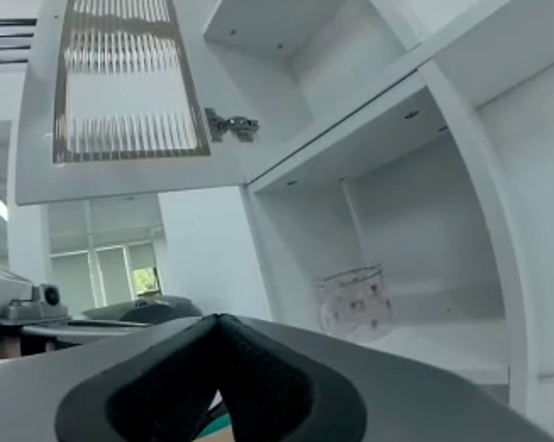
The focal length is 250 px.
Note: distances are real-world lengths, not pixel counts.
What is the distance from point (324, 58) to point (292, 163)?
1.146 ft

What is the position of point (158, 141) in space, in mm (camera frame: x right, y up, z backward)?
(-156, 106, -305)

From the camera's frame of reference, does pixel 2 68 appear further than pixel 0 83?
Yes

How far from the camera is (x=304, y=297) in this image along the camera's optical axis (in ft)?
1.240

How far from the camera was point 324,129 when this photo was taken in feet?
0.849

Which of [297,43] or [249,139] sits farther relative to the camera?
[297,43]

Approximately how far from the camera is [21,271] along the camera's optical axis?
94.7cm

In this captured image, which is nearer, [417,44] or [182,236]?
[417,44]

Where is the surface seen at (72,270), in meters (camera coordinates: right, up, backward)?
(-3.584, -0.980, -3.653)

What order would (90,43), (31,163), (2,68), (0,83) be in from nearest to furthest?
(31,163) → (90,43) → (0,83) → (2,68)

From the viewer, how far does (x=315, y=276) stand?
1.320ft

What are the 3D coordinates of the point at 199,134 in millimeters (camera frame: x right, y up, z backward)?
(-111, 125, -344)

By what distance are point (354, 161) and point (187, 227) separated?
3.470 feet

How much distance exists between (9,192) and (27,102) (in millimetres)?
1404

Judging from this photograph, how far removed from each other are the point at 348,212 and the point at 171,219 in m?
1.177

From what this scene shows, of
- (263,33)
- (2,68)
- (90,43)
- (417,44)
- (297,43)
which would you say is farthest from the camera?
(2,68)

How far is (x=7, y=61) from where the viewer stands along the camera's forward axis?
1116mm

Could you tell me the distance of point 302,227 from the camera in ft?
1.344

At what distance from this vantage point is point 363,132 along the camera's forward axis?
9.78 inches

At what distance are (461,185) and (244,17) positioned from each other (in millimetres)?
473

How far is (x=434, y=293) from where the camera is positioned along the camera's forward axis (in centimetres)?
41.5

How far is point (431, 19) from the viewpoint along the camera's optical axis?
0.328 meters

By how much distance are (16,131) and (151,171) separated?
1642mm
